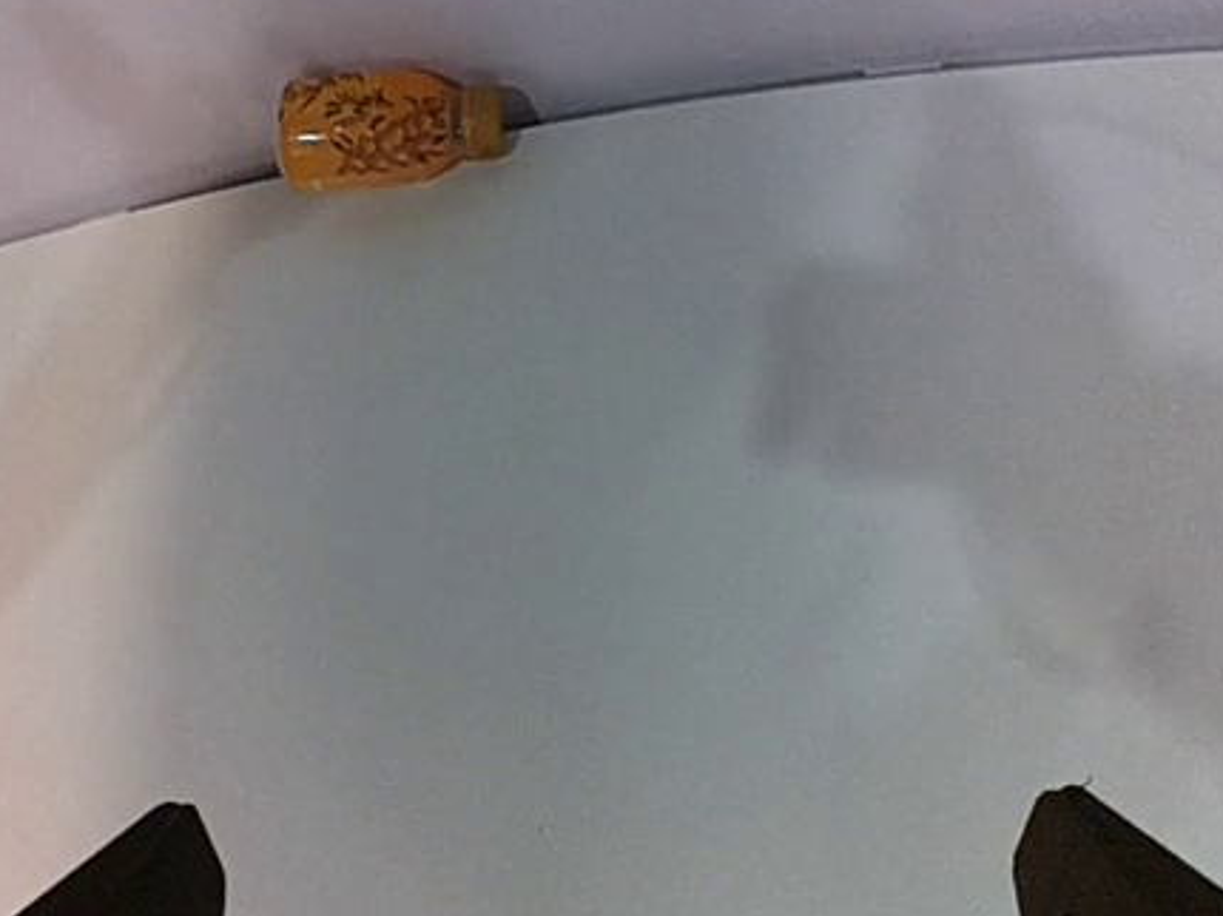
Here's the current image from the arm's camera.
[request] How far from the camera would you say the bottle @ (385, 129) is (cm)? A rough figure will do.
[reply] Around 48 cm
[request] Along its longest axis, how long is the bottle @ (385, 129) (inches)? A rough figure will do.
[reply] Around 4 in
